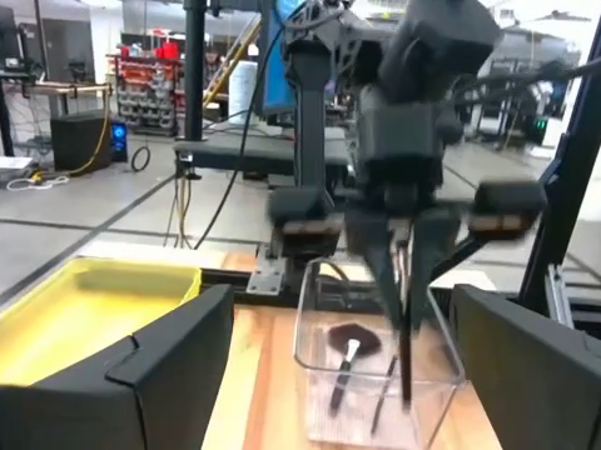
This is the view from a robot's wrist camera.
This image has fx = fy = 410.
Does the spot at pixel 150,55 fall at a range of less than 10 m from the camera? Reply YES or NO. YES
Tell me which of the spot at pixel 107,46 and the spot at pixel 393,65 is more distant from the lens. The spot at pixel 107,46
the depth at the spot at pixel 170,85? 5.24 m
As seen in the photo, which lies farther from the camera: the spot at pixel 562,249 or the spot at pixel 163,79? The spot at pixel 163,79
How far off is the spot at pixel 357,85 from the spot at pixel 170,85? 5.44 m
Compute the norm of the vector from the spot at pixel 562,249 to the spot at pixel 107,46. 5.67 m
